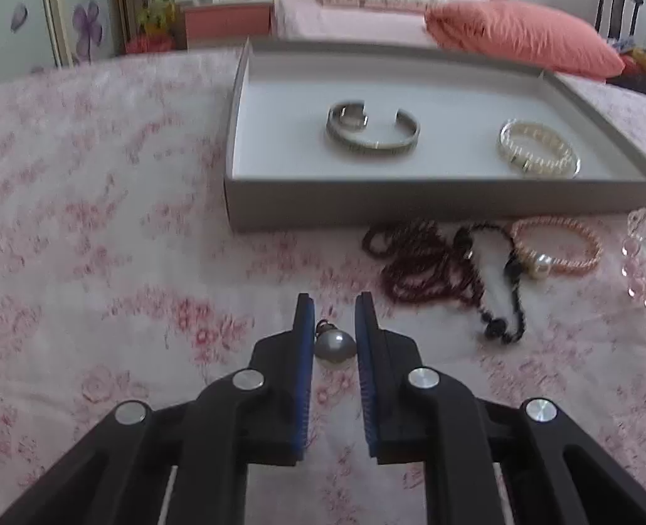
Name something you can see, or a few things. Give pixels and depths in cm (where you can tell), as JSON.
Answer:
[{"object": "grey tray", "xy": [399, 197], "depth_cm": 18.8}, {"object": "orange duvet", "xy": [518, 37], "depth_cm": 97.7}, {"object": "pink pearl bracelet", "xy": [559, 248]}, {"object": "black bead string", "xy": [498, 298]}, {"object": "floral cloth", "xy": [54, 242], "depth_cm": 18.0}, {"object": "grey pearl pendant", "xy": [335, 342], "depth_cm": 11.9}]

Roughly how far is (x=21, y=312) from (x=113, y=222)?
2.93 inches

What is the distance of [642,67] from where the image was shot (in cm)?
143.8

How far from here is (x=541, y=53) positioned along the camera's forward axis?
0.997 metres

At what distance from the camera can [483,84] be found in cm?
34.2

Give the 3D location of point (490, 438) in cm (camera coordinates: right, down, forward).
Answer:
(3.3, 3.7, 6.8)

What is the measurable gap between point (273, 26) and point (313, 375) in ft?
5.864

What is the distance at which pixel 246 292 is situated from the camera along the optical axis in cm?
17.4

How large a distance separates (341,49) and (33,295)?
311mm

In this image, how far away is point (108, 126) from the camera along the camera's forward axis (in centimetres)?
25.6

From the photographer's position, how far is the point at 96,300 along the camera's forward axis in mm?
161

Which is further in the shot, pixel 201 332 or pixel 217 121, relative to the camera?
pixel 217 121

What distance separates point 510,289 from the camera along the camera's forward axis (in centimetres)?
18.3

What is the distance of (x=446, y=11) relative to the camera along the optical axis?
1205 millimetres

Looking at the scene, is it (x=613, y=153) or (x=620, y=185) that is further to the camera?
(x=613, y=153)

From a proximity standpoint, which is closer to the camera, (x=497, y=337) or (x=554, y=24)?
(x=497, y=337)

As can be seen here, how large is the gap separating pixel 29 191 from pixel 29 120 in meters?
0.122

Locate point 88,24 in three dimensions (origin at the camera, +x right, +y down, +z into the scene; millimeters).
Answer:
(-1074, -1012, 1239)
